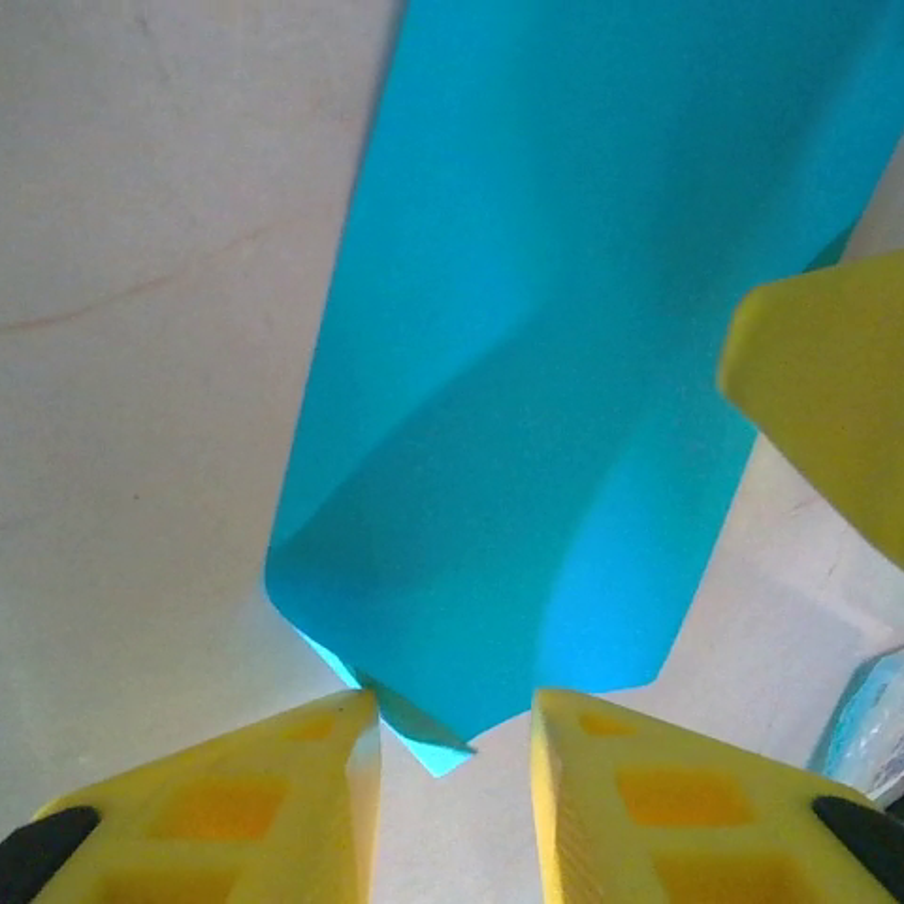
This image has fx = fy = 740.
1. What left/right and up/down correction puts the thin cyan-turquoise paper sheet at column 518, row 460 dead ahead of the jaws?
0.009 metres to the right, 0.025 metres up
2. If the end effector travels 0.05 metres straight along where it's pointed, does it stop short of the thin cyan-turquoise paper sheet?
Nope
